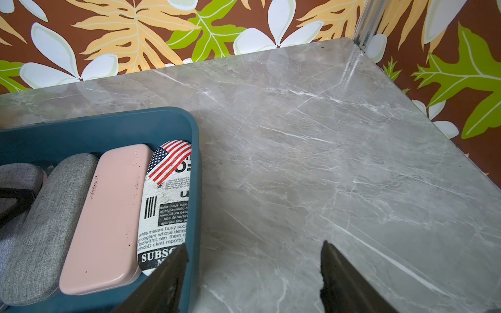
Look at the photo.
**Where does the dark teal storage box located at (42, 144) sit laterally compared with the fingertips, in millimeters? A rough figure will do. Answer in JSON. Use signs: + is right.**
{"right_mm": -296}

**Along the approach axis only, how far from the fingertips to the dark teal storage box located at (42, 144), in millimeters? A rough figure will do. Answer in JSON.**
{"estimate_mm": 165}

